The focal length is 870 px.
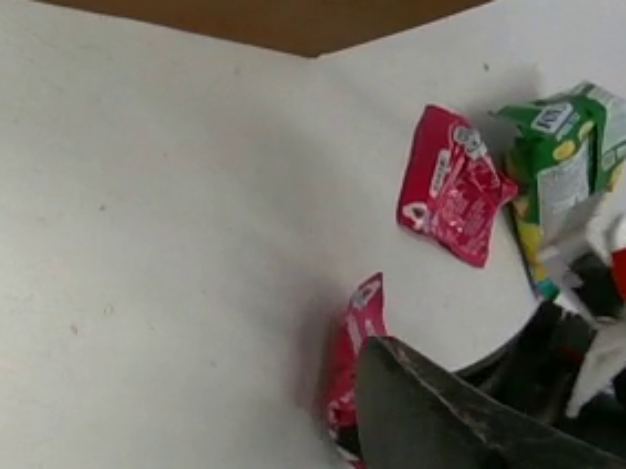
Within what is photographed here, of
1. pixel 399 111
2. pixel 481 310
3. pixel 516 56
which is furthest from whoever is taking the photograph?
pixel 516 56

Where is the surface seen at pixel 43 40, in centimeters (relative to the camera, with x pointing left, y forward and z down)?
(11.4, 35.8, -8.3)

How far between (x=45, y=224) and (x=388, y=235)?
0.24 metres

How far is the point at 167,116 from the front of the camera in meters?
0.41

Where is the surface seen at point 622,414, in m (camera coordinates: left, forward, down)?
(-0.126, 0.385, 0.075)

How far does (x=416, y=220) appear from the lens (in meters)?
0.55

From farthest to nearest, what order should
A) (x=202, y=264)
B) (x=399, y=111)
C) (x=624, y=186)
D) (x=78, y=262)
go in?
(x=624, y=186) > (x=399, y=111) > (x=202, y=264) > (x=78, y=262)

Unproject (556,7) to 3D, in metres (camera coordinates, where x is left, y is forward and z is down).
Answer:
(-0.191, 0.741, -0.181)

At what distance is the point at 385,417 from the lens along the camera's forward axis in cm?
13.2

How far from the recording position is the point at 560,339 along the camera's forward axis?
0.39 m

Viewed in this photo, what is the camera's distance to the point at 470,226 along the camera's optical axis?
22.93 inches

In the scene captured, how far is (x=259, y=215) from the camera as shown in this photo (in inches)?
17.72

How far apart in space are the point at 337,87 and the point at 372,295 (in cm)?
12.3

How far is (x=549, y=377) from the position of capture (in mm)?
372

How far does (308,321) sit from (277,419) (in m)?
0.06

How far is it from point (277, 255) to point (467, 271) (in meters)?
0.18

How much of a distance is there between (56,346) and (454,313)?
0.30 m

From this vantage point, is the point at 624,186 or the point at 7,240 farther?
the point at 624,186

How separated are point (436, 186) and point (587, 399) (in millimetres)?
211

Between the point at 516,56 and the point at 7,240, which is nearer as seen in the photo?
the point at 7,240

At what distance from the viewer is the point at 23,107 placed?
0.35 meters

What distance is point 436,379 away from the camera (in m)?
0.12

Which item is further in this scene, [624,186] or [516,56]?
[624,186]
